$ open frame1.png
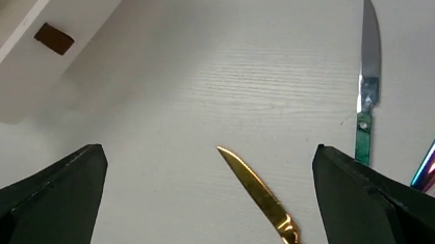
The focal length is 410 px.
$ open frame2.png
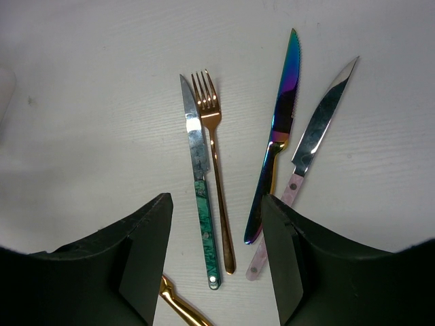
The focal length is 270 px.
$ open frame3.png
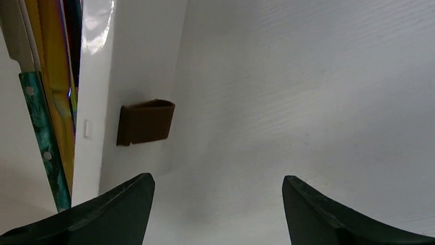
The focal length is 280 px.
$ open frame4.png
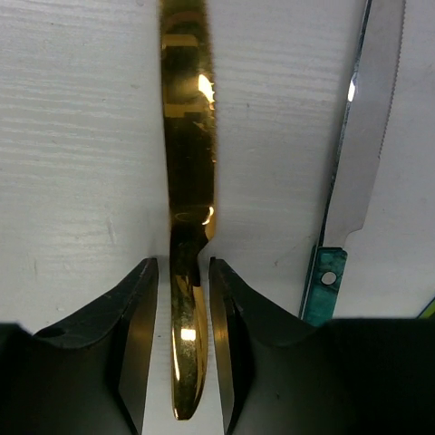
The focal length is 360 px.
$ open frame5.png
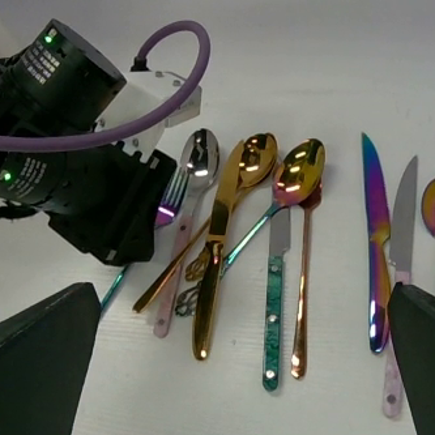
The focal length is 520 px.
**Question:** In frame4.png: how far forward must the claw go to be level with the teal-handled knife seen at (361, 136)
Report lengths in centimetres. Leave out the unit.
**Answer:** 2.8

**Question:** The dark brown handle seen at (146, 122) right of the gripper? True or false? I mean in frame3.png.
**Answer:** false

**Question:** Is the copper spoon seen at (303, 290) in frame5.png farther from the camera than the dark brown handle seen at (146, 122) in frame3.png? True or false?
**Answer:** true

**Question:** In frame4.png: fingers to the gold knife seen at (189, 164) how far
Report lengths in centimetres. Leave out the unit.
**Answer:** 4.3

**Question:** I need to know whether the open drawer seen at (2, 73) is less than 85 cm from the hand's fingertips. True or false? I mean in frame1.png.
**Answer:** true

